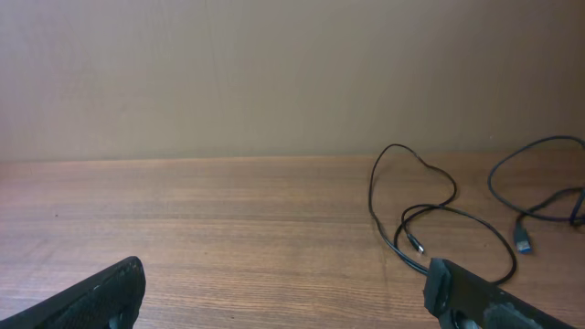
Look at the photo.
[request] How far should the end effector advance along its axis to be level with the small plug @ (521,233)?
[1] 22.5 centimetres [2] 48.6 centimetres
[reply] [1] 22.5 centimetres
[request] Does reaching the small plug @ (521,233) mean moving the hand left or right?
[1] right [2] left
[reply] [1] right
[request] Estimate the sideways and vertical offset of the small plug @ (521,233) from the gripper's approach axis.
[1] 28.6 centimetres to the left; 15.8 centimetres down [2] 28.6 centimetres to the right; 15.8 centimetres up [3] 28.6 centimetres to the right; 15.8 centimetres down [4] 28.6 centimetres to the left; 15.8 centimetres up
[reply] [3] 28.6 centimetres to the right; 15.8 centimetres down
